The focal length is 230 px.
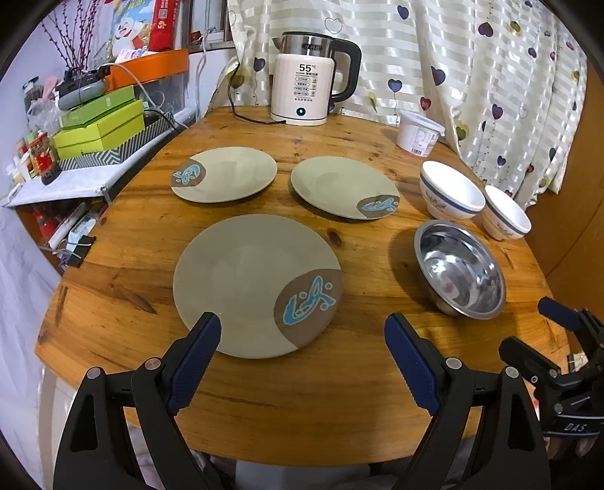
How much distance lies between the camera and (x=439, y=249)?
0.241m

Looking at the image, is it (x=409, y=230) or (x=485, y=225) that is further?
(x=485, y=225)

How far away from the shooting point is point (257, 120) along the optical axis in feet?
1.649

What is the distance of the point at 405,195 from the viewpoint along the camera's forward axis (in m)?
0.336

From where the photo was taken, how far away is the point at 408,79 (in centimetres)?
51.7

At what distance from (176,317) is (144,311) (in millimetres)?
36

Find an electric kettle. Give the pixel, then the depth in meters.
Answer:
[308,77], 0.403 meters

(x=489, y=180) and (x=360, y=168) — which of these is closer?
(x=360, y=168)

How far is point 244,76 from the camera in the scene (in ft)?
1.797

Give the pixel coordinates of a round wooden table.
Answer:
[125,287]

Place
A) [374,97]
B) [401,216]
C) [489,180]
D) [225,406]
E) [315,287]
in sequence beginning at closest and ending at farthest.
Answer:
[225,406], [315,287], [401,216], [374,97], [489,180]

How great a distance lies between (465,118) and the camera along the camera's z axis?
0.549 m

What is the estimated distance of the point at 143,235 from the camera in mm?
230

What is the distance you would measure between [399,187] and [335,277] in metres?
0.235

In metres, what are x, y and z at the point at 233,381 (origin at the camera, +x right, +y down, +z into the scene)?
(-0.050, 0.097, 0.149)

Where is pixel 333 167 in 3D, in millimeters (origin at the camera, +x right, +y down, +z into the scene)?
(50, -130, 335)

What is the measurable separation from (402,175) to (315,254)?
0.905 feet

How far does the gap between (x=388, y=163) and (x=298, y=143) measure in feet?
0.590

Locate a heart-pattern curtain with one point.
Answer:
(471,67)

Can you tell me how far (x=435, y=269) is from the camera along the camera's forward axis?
23.4 centimetres
